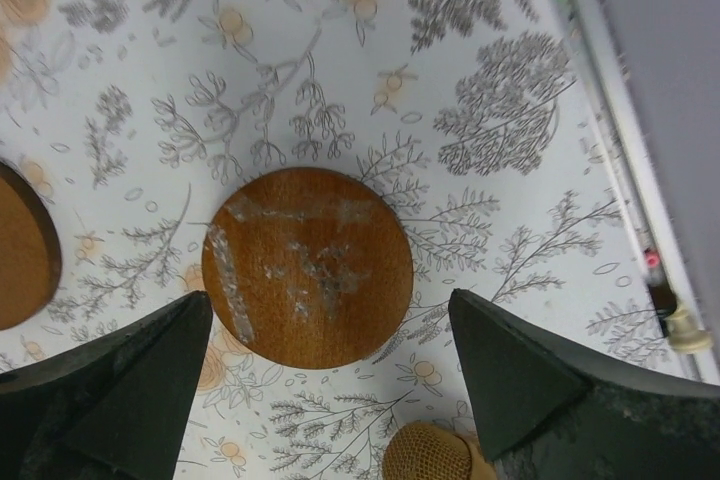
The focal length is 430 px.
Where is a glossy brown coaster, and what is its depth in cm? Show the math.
Position in the image: (308, 267)
Edges: (270, 174), (346, 363)
Apparent size = sqrt((346 - 270)^2 + (363 - 174)^2) = 204 px
Physical size: about 10.7 cm
Distance from the camera = focal length * physical size / apparent size = 430 * 10.7 / 204 = 22.6 cm
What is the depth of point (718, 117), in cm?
17.0
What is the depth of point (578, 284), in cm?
21.5
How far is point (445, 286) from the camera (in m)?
0.225
